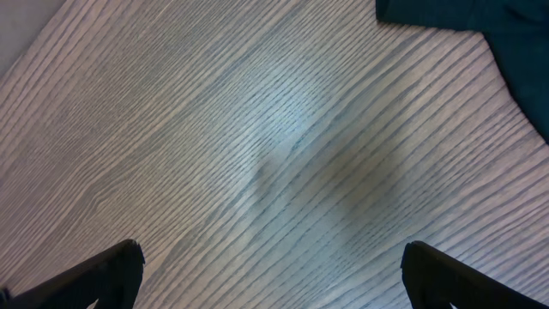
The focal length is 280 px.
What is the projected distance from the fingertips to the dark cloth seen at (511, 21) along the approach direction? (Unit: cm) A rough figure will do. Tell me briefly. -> 16 cm or so.
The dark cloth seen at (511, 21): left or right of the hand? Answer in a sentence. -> That's right.
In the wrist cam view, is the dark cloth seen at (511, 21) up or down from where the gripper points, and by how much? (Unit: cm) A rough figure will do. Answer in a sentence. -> I'd say 8 cm up.
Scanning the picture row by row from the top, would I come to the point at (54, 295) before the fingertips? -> No.
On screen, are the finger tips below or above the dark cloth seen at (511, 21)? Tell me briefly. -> In the photo, the finger tips are below the dark cloth seen at (511, 21).
